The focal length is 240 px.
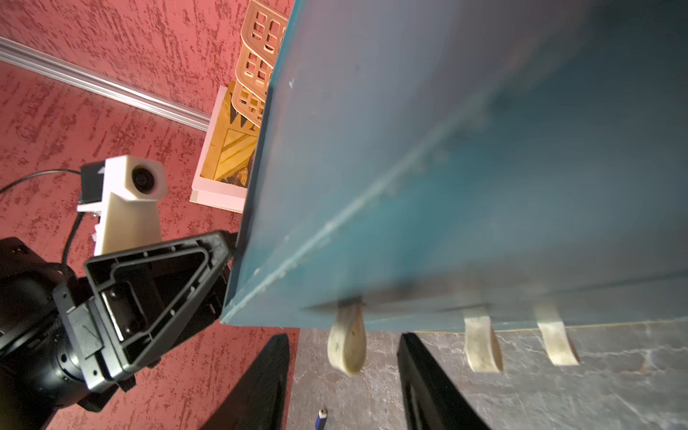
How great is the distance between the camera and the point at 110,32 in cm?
45.6

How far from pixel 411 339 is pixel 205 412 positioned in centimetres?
69.2

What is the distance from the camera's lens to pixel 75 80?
0.550 meters

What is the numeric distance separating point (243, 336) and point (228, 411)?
65.2 cm

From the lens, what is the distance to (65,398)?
0.584ft

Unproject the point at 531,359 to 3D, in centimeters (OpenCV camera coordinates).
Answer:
(15.3, 11.1, 19.1)

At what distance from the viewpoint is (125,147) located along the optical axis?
1.917ft

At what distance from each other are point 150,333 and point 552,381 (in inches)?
10.68

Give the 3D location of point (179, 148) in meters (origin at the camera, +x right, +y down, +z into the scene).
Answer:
(-0.424, -0.153, 0.639)

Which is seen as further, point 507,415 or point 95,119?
point 95,119

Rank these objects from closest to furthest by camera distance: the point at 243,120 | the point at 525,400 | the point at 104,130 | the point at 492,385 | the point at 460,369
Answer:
the point at 525,400, the point at 492,385, the point at 460,369, the point at 243,120, the point at 104,130

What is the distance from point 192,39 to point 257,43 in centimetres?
18.9

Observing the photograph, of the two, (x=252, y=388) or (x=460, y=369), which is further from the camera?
(x=460, y=369)

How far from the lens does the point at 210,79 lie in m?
0.546

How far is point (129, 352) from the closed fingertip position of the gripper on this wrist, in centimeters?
12.4

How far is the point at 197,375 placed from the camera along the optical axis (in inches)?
22.00

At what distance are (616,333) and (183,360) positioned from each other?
2.338 ft

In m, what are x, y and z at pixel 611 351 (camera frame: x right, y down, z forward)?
(0.176, 0.086, 0.156)

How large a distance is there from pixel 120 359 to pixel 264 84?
0.413 m

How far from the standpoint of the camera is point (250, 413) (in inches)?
2.39

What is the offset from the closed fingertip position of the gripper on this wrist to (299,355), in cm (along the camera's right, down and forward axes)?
(-9.8, 27.9, 49.4)

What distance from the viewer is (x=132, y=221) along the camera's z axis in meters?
0.187

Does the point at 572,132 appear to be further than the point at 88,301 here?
No

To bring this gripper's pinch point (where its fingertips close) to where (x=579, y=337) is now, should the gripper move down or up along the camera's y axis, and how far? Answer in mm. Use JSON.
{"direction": "down", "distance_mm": 33}

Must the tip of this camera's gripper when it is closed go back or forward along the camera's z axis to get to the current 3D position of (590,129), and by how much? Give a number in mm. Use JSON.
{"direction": "back", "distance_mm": 63}

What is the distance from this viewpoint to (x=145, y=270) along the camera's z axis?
15.0 cm

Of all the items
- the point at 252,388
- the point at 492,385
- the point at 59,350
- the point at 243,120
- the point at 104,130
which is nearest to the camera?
the point at 252,388
